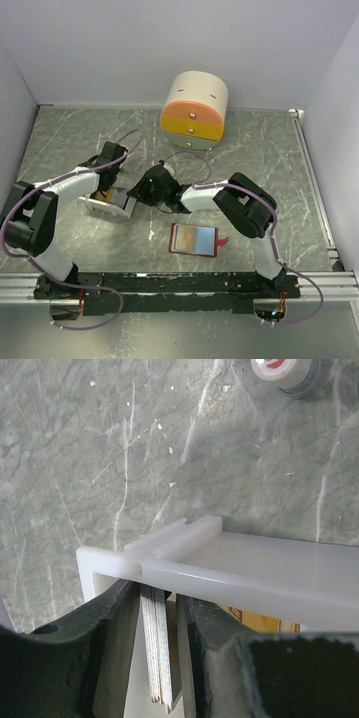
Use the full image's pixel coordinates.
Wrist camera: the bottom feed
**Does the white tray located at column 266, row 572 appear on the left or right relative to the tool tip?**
right

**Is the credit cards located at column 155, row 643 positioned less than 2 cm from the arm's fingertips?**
No

